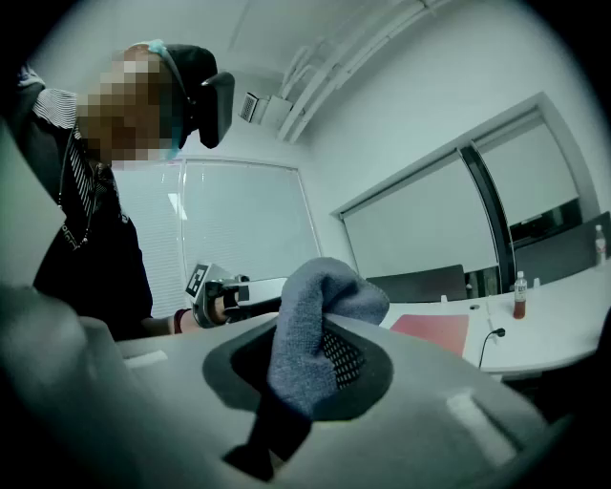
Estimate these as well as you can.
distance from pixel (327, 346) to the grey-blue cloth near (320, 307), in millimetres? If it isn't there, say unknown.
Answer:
27 mm
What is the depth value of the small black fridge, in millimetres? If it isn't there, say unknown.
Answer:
unknown
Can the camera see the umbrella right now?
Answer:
no
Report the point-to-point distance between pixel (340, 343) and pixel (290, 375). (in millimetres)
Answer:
34 mm
